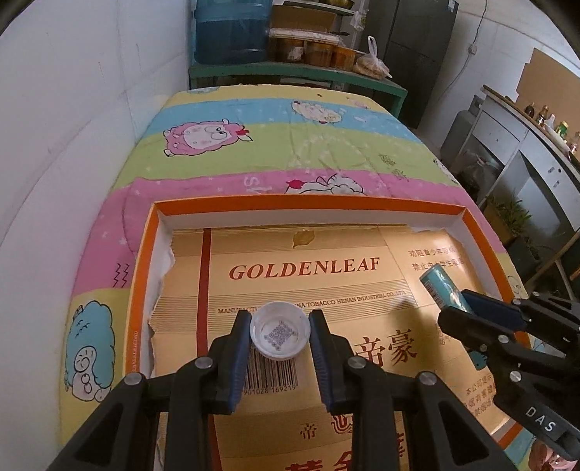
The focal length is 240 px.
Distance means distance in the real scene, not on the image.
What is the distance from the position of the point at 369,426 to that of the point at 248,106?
1.430 ft

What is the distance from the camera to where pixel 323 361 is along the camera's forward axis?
0.08m

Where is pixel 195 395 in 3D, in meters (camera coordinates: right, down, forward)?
(-0.028, 0.048, 0.056)

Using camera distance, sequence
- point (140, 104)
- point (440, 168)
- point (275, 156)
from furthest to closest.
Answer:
1. point (440, 168)
2. point (140, 104)
3. point (275, 156)

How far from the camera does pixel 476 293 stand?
124mm

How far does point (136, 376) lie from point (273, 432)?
8.0cm

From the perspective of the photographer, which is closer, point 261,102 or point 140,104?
point 140,104

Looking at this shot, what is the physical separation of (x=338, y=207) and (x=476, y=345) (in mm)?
141

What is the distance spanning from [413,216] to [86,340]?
0.29 metres

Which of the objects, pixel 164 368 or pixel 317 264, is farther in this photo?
pixel 317 264

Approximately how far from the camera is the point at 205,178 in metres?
0.23

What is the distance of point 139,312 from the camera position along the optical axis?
109mm

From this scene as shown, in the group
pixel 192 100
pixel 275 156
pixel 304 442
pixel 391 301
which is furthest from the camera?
pixel 192 100

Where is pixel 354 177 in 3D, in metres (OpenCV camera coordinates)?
(0.072, -0.065, 0.256)

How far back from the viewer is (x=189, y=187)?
0.21 m

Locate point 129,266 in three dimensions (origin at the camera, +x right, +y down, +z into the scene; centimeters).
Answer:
(-12.2, 2.2, 15.1)

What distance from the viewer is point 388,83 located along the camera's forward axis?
2.458 feet

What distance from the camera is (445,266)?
18.9 centimetres

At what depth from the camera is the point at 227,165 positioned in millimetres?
244

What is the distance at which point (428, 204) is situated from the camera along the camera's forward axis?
0.20 m

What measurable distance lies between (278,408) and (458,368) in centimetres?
13.9

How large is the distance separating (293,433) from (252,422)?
0.02 m

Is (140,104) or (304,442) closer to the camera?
(304,442)
